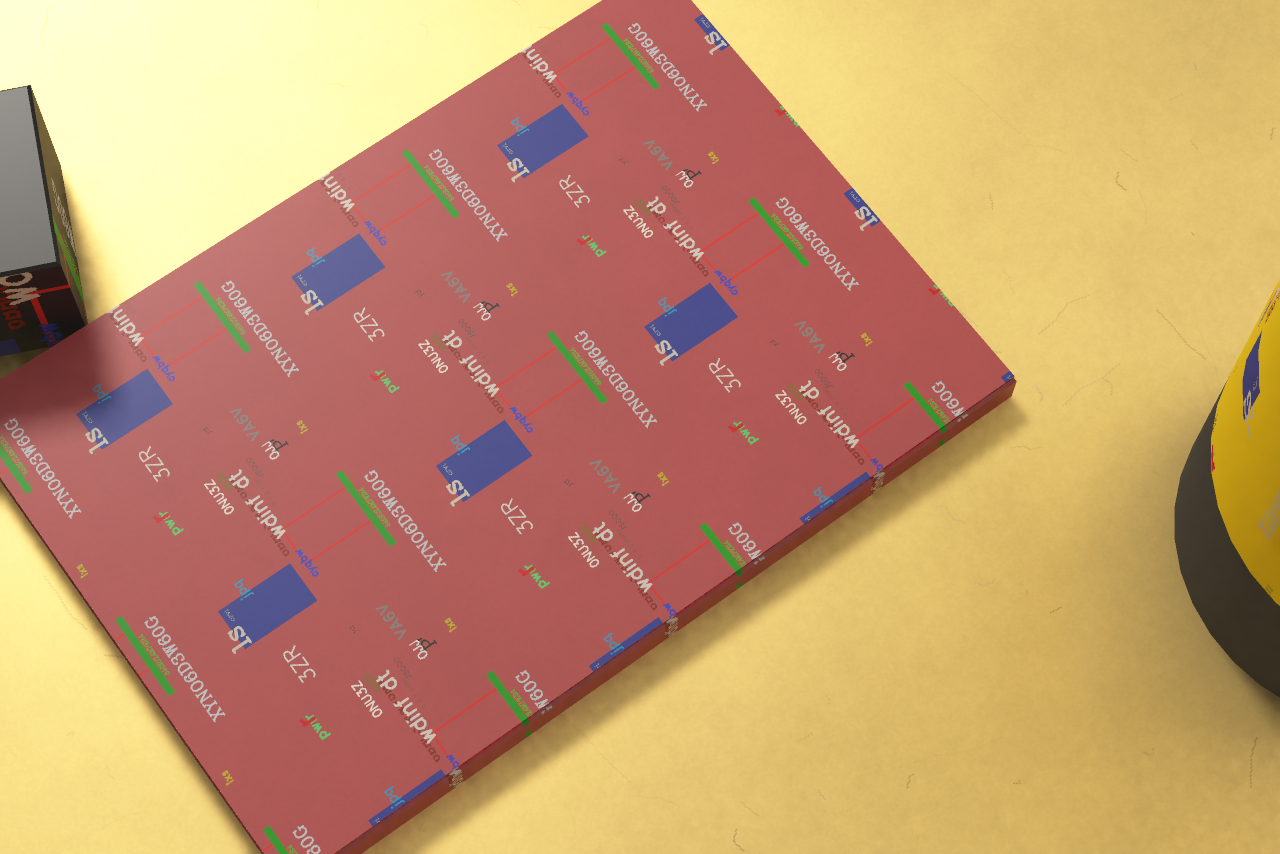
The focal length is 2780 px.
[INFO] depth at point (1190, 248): 63.9 centimeters
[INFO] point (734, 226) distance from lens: 62.9 centimeters
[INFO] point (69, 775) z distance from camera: 58.7 centimeters
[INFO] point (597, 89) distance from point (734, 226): 4.7 centimeters
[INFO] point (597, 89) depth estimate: 64.2 centimeters
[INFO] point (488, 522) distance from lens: 60.0 centimeters
